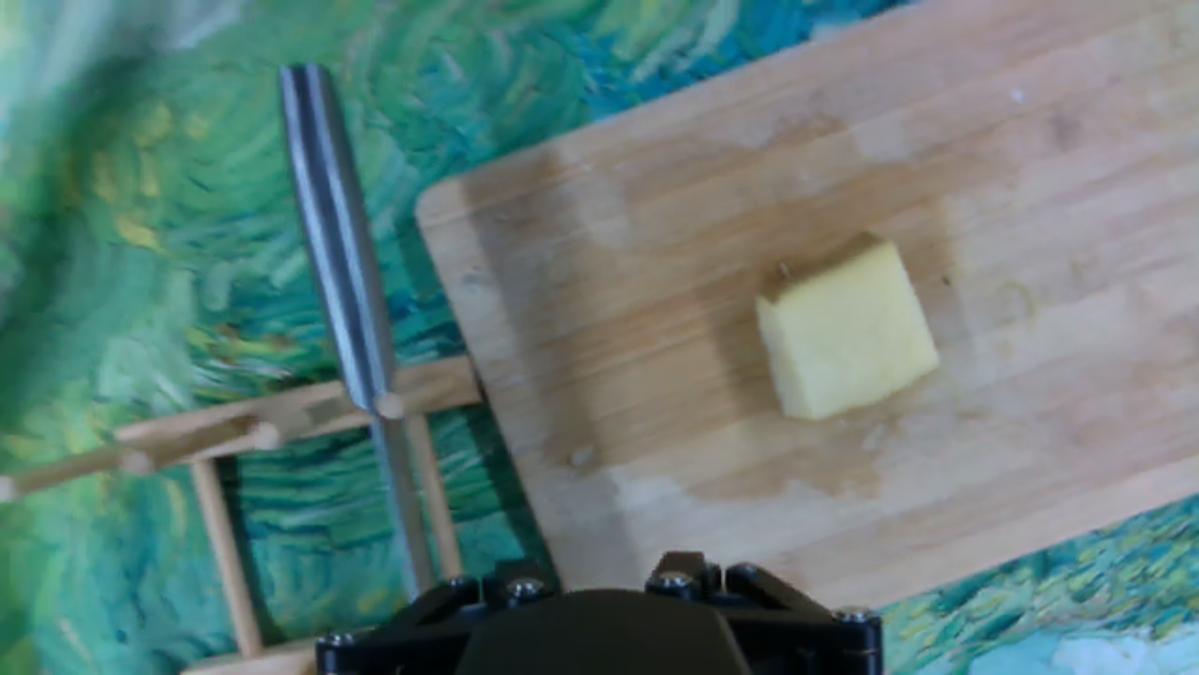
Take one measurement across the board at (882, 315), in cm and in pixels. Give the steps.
Real span ≈ 23.8 cm
Endpoints: (787, 52), (975, 570)
Span in the image = √((975 - 787)² + (570 - 52)²) = 551 px
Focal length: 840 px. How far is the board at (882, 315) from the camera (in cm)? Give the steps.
Distance from the camera = focal length · real span / span in the image = 840 · 23.8 / 551 = 36.3 cm
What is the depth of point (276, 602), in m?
0.388
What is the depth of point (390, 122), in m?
0.370
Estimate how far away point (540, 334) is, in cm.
36.3
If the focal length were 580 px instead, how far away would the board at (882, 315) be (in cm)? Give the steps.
Distance from the camera = focal length · real span / span in the image = 580 · 23.8 / 551 = 25.1 cm
